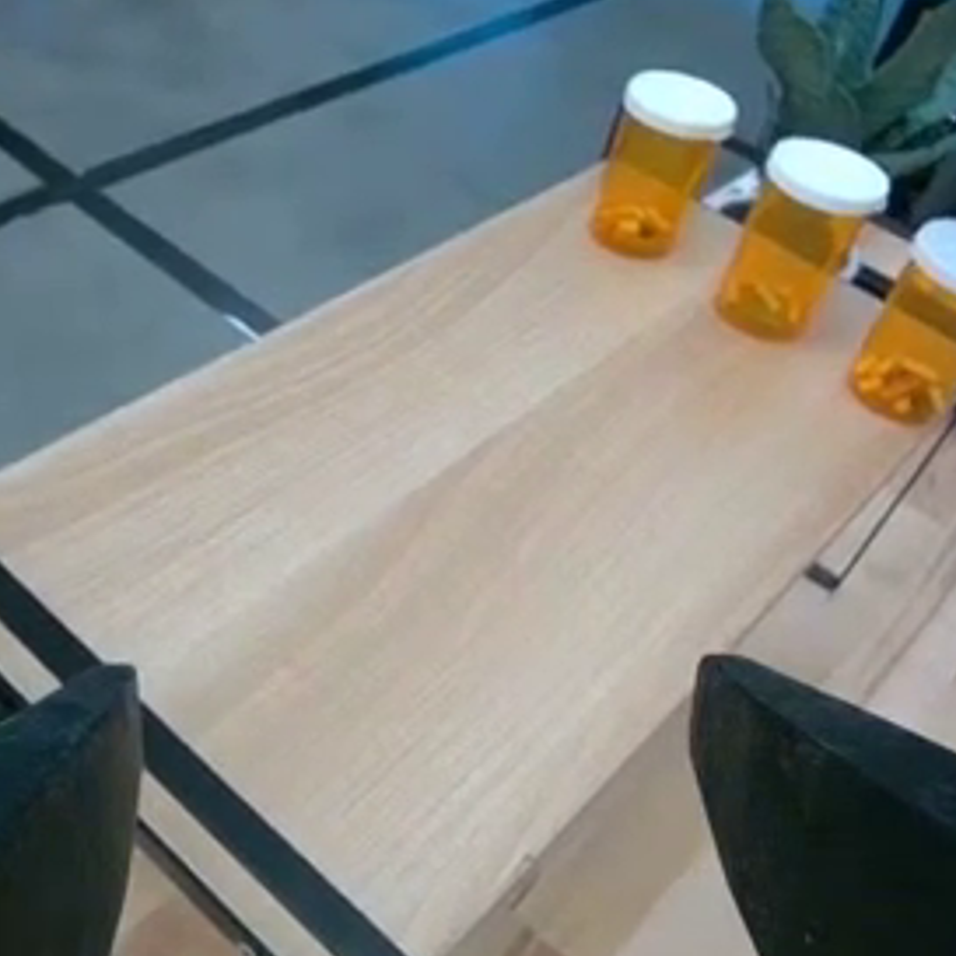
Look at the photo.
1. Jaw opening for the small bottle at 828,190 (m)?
0.039 m.
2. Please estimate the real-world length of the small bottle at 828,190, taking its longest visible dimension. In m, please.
0.076 m.
